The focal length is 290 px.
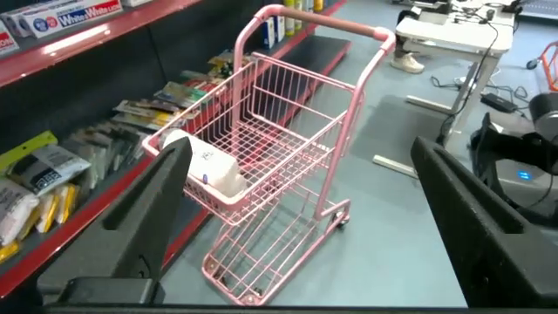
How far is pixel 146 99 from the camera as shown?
1.158 metres

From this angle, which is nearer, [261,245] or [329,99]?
[261,245]

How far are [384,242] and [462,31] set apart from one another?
0.875 meters

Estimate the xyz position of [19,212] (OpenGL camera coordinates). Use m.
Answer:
(-0.652, -0.139, -0.747)

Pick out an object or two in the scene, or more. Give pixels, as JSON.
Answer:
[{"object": "cart", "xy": [300, 13]}]

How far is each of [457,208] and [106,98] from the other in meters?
1.158

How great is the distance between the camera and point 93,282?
6.3 centimetres

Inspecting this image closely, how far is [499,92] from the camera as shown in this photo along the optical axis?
6.162 feet

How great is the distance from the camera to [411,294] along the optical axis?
42.37 inches

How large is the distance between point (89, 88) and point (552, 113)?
1654mm

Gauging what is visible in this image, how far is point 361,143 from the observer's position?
1.625 m

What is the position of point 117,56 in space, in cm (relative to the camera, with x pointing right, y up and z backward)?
(-53.8, 35.3, -99.4)

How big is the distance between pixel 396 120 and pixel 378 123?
0.391ft

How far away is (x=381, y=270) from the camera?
1.138 m

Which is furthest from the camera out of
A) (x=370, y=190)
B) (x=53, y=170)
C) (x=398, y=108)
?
(x=398, y=108)

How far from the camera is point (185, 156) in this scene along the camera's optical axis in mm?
119

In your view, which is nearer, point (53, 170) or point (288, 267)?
point (53, 170)

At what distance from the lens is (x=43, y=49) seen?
0.620 meters
